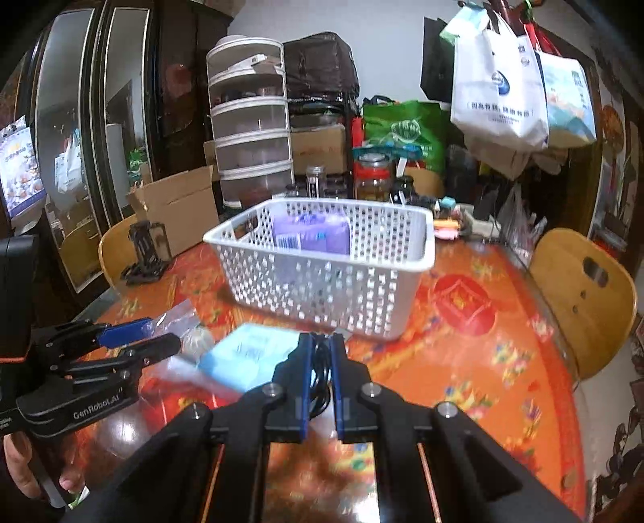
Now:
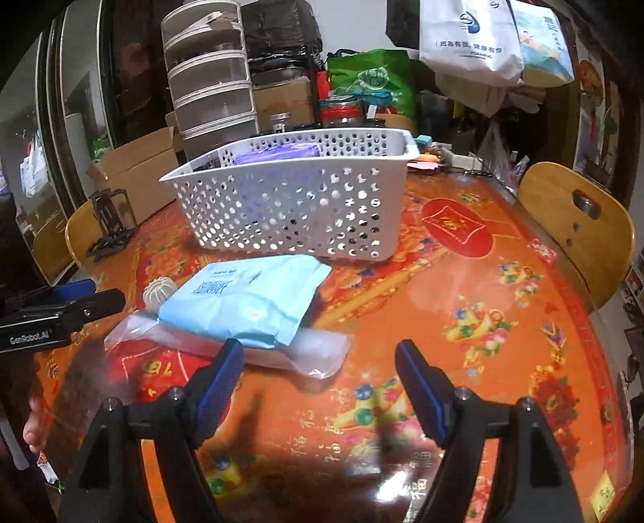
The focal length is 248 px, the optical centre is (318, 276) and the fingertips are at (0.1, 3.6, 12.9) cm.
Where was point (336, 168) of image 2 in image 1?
[362, 267]
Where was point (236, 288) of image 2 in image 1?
[271, 358]
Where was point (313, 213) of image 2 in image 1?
[338, 297]
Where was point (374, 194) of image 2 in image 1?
[391, 292]
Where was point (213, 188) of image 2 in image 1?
[254, 259]
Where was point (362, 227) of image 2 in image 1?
[378, 315]
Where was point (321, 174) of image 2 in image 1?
[349, 270]
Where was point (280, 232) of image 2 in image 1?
[309, 305]
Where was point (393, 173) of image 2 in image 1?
[409, 277]
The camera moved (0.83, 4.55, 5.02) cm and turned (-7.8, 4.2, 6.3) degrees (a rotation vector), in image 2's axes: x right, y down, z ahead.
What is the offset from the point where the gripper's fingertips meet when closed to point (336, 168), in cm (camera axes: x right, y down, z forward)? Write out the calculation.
In image 1: (362, 267)
Lens distortion: too large to triangulate
Estimated depth ≈ 19.2 cm
Right of the camera ≈ 1.4 cm
Down from the camera ≈ -9.0 cm
Offset = (right, down, depth) - fingertips = (1.4, -9.0, 19.2) - (0.1, 3.6, 12.9) = (1.3, -12.6, 6.3) cm
Between the fingers? no
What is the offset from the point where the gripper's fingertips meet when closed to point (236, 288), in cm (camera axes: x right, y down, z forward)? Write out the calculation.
In image 1: (271, 358)
Lens distortion: too large to triangulate
Estimated depth ≈ 18.5 cm
Right of the camera ≈ -6.5 cm
Down from the camera ≈ 0.9 cm
Offset = (right, down, depth) - fingertips = (-6.5, 0.9, 18.5) - (0.1, 3.6, 12.9) = (-6.6, -2.7, 5.6) cm
Between the fingers? no
